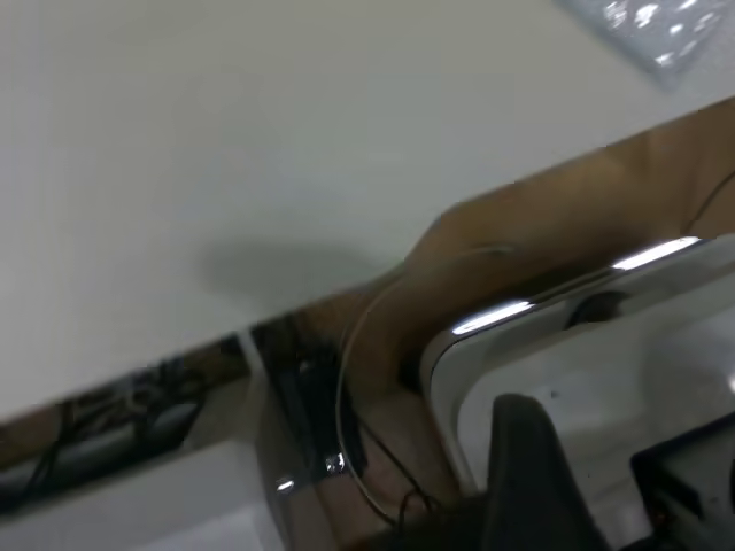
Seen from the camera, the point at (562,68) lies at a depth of 17.4 inches.
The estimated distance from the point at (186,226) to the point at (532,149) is 8.6 inches.
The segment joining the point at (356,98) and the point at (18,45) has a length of 7.6 inches.
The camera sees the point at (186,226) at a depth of 16.6 inches.
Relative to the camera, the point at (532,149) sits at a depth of 17.5 inches.
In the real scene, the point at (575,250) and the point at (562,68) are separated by 38.0 inches, point to point.
